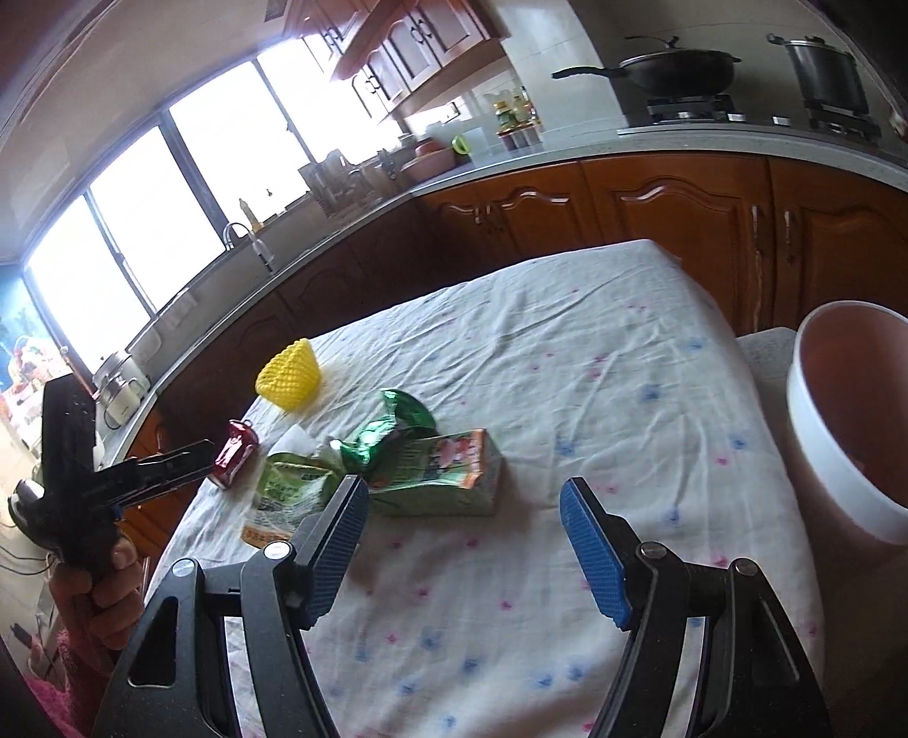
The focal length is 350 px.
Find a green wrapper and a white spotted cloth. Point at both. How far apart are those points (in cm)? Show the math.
Green wrapper: pixel (408, 419), depth ≈ 24.9 cm
White spotted cloth: pixel (597, 365), depth ≈ 26.1 cm
Offset across the image ≈ 15.1 cm
Depth offset = 26.1 - 24.9 = 1.2 cm
Straight-line distance = sqrt(offset across the image^2 + depth offset^2) = sqrt(15.1^2 + 1.2^2) = 15.1 cm
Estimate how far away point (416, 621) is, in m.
0.169
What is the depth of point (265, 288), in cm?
118.0
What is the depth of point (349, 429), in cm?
34.6
